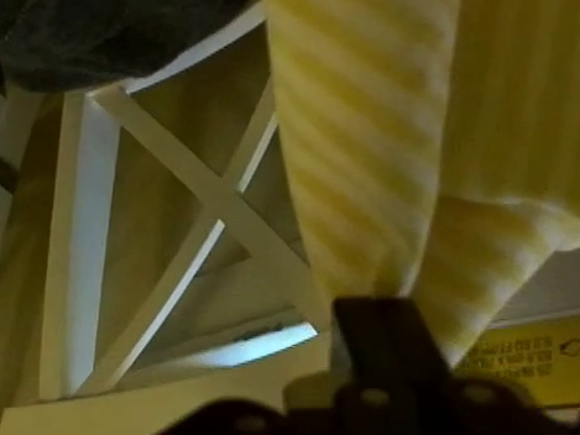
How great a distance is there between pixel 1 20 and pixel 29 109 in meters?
0.545

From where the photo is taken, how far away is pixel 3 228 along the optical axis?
1.067 m

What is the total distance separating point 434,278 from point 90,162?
2.056 ft

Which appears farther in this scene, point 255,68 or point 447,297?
point 255,68

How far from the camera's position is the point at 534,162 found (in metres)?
0.189

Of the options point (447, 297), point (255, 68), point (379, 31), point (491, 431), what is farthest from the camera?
point (255, 68)

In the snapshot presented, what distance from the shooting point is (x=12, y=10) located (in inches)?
22.60

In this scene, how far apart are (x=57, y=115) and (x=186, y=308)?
551mm

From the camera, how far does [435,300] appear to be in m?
0.188

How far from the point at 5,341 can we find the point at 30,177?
22.6 centimetres

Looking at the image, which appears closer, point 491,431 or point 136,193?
point 491,431

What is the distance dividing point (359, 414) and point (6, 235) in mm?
1056

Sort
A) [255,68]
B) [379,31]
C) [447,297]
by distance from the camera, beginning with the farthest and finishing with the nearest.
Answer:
[255,68] > [447,297] > [379,31]

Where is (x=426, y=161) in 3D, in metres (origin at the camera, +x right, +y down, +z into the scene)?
(0.025, -0.010, 0.173)

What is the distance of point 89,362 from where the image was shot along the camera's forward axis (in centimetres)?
70.6

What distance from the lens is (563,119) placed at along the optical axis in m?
0.187

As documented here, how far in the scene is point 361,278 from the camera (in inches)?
6.84

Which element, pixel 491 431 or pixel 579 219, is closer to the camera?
pixel 491 431

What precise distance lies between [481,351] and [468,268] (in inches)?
16.32

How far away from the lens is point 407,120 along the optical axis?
6.70 inches

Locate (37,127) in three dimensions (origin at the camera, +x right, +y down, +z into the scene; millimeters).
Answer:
(-321, -114, 1134)

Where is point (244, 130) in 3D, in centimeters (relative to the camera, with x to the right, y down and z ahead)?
(-3.8, -7.0, 72.9)

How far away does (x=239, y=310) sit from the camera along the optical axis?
643 mm
